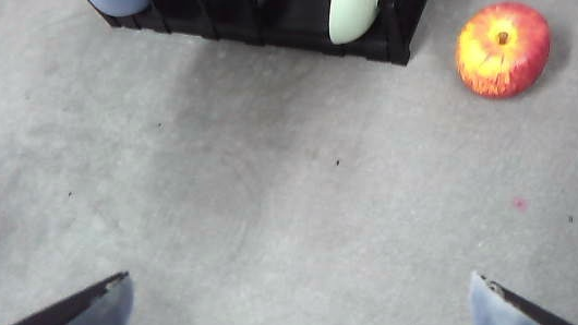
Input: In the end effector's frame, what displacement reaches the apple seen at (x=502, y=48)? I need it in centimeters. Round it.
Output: right: 15 cm, up: 4 cm, forward: 28 cm
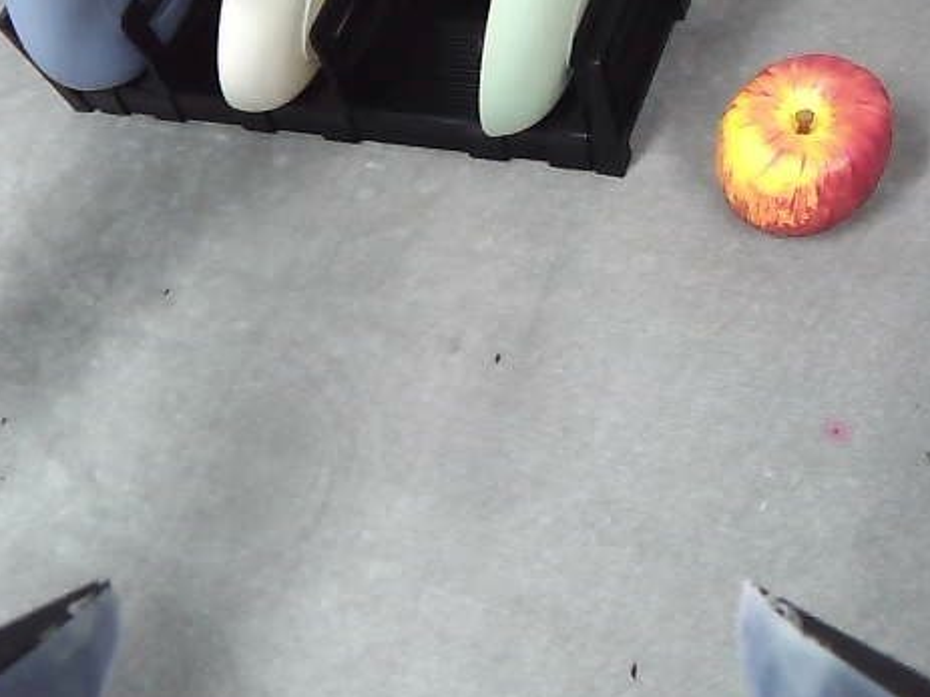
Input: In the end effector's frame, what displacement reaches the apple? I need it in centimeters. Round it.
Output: right: 15 cm, up: 5 cm, forward: 28 cm
